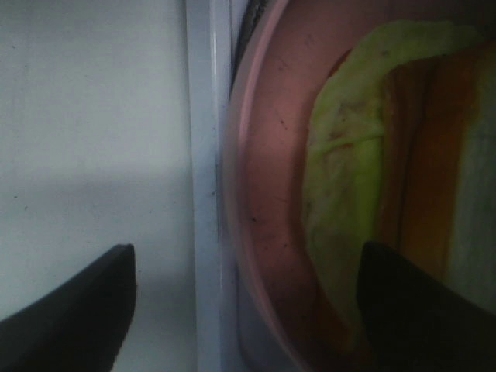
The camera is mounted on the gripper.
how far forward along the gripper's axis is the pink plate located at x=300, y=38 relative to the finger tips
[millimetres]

63 mm

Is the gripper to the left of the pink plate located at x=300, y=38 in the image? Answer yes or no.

yes

